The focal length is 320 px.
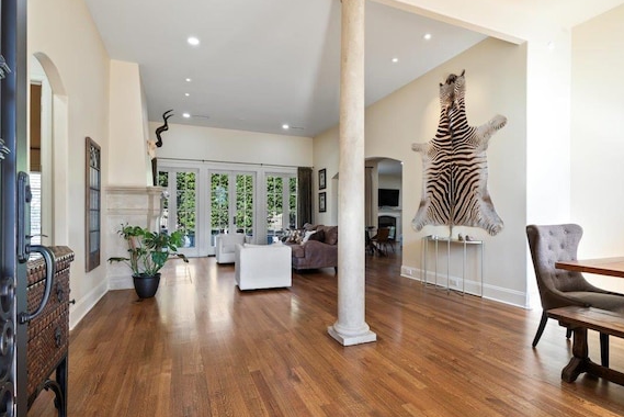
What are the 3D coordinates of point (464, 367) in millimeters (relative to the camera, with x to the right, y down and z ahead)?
(1145, 1196, 2458)

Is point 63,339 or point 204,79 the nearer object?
point 63,339

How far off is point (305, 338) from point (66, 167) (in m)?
2.86

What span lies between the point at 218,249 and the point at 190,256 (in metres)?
1.70

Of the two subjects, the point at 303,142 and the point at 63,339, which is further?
the point at 303,142

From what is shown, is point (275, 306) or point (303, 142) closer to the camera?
point (275, 306)

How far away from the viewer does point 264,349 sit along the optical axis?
107 inches

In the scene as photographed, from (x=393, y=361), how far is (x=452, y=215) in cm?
306

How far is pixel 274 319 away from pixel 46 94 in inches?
128

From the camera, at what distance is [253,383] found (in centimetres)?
219

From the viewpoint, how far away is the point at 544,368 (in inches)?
96.9

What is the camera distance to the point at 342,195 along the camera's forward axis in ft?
9.87

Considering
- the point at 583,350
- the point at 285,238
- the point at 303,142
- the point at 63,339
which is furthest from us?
the point at 303,142

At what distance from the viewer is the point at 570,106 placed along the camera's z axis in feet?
14.3

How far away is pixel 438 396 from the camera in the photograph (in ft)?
6.76

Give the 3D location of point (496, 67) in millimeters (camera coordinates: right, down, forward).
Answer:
(2419, -1852, 4369)

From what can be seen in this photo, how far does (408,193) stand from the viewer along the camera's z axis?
581 cm

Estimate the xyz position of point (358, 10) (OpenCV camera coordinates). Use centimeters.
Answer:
(41, -180, 299)

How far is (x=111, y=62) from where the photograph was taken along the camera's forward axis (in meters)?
4.87

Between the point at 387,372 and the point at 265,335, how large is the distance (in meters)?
1.20

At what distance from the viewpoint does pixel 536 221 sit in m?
4.10

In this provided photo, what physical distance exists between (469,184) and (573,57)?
2.02 meters

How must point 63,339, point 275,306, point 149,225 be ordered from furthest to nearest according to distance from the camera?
point 149,225 > point 275,306 > point 63,339
